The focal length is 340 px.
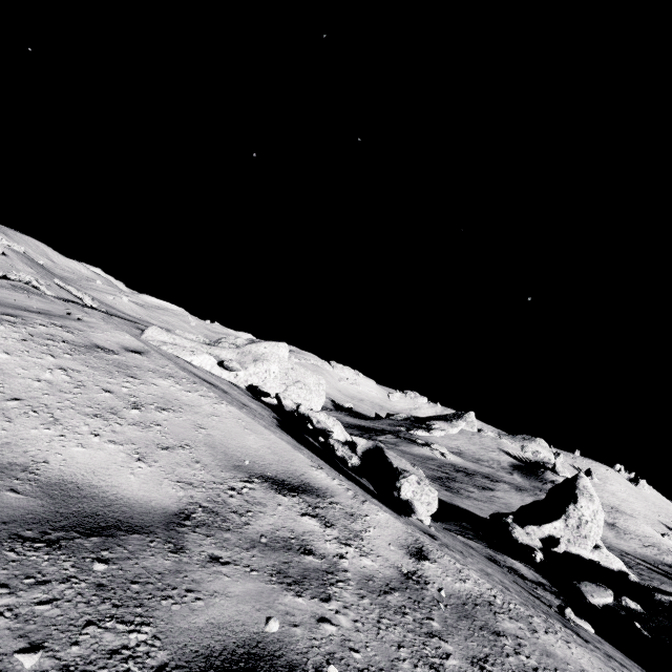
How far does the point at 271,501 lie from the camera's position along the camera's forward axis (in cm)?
290

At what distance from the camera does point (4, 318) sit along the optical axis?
145 inches

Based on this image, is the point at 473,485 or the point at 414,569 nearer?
the point at 414,569

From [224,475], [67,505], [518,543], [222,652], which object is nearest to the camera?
[222,652]

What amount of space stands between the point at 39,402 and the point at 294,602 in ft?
8.11

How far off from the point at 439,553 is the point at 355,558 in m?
1.16

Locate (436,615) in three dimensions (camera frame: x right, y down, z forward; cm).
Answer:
(72, 201, 242)

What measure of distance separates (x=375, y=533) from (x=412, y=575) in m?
0.46

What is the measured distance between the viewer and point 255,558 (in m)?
2.18

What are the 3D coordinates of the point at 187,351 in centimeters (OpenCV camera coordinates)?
(-376, 39, 851)

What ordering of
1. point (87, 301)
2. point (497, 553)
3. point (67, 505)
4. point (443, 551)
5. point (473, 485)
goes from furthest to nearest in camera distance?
point (473, 485)
point (87, 301)
point (497, 553)
point (443, 551)
point (67, 505)

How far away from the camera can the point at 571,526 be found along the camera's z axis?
13.0 m

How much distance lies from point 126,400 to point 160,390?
0.53 meters

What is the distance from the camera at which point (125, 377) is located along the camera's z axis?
372 centimetres

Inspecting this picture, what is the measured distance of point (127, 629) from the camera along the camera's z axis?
132cm

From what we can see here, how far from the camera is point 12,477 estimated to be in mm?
1958

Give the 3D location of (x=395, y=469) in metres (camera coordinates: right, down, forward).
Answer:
(0.72, 1.63, 4.10)

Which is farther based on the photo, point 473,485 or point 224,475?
point 473,485

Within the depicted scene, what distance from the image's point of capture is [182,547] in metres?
1.97

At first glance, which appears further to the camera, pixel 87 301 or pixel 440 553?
pixel 87 301

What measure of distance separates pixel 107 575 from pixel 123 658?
0.44m

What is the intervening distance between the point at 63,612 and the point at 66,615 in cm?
2

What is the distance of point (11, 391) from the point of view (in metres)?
2.65
